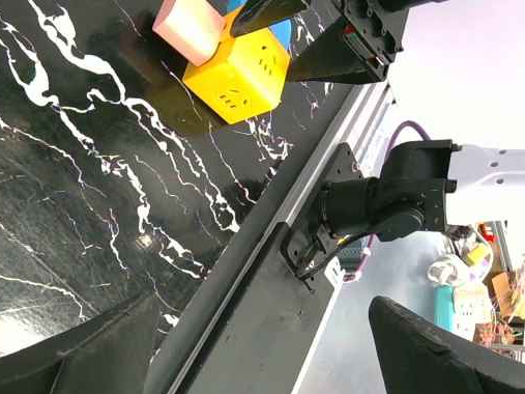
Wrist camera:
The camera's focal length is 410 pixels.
Operator: Suppose a grasp at the current spot misses the pink plug. Seen from the camera, which side of the pink plug did the empty grasp land on, left or right?
Robot: Right
Operator: Could a small leftward step, from the camera's view, help line the gripper up with the pink plug?
Robot: Yes
